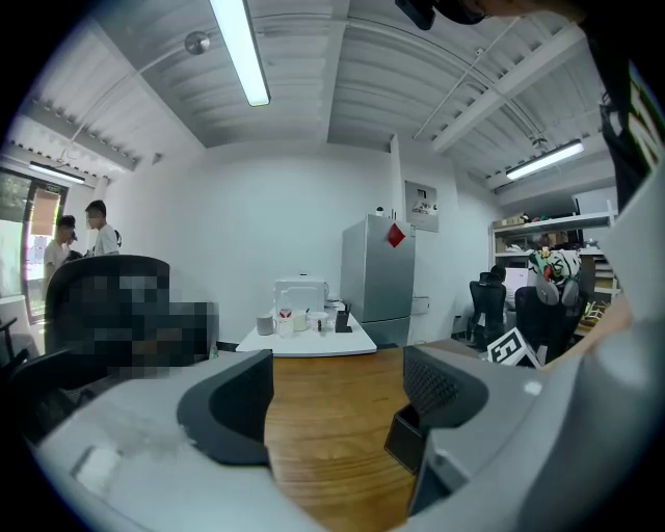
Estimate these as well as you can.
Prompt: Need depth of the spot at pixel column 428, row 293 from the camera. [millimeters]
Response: about 1673 millimeters

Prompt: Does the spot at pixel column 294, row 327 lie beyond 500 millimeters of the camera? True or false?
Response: true

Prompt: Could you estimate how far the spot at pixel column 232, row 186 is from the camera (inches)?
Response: about 59.7 inches

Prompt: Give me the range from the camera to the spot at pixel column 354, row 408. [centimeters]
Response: about 32.4 centimeters

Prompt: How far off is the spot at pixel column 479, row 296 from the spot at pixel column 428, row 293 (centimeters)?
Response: about 64.7 centimeters

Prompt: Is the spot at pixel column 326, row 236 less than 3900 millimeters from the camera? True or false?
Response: true

